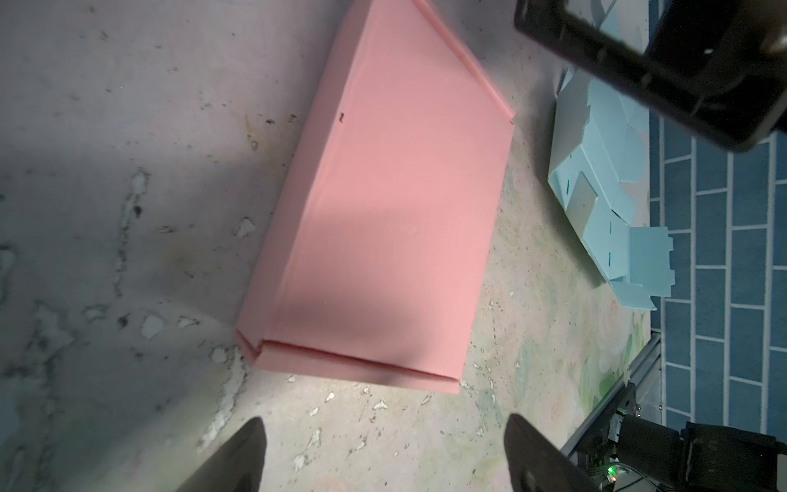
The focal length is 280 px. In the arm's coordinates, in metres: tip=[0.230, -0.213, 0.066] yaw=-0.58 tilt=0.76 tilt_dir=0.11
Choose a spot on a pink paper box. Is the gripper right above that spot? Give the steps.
Pink paper box: pixel (383, 221)
Going straight down, the gripper lands at: (312, 375)
Offset right in the image ≈ 0.013 m
Offset up in the image ≈ 0.070 m
Image right, in the arm's axes = (cos(yaw), sin(yaw)) = (cos(-0.58), sin(-0.58)) = (0.836, -0.548)
Image up, in the arm's axes = (-sin(yaw), cos(yaw)) = (0.548, 0.836)
Move = offset right · image right + offset up · image up = 0.013 · (0.836, -0.548) + 0.070 · (0.548, 0.836) = (0.049, 0.051) m
Target = tip + move = (0.230, -0.213) + (0.049, 0.051) = (0.279, -0.162) m
Distance to move = √(0.049² + 0.051²) = 0.071 m
Lined up (within 0.02 m)? 0.071 ≥ 0.02, so no
